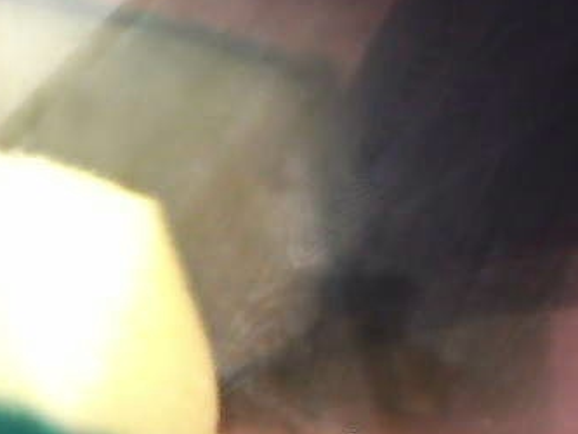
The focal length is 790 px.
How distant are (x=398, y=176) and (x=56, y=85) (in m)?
0.175

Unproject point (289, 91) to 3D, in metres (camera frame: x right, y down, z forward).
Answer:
(0.000, -0.065, 0.406)

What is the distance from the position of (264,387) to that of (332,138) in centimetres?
13.1

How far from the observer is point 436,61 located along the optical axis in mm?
432

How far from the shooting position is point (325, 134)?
0.397 m

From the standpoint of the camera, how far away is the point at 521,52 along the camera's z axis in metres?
0.448

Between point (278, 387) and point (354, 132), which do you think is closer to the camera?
point (278, 387)

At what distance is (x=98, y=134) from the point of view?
0.372 m

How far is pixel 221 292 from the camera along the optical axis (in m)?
0.347

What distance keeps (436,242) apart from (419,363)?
60 millimetres

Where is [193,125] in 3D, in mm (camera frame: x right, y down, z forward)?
(-47, -45, 384)

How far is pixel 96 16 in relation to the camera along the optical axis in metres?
0.407

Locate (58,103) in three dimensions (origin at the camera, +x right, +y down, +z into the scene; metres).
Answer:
(-0.113, -0.056, 0.377)

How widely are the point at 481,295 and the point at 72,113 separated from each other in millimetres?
210

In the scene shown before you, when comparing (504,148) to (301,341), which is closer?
(301,341)

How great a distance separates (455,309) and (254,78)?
150 millimetres

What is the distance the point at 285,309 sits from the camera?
1.147 feet

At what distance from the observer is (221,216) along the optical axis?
1.196 feet

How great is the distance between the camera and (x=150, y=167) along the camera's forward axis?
1.212 ft

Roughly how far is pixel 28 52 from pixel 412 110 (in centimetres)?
20.0
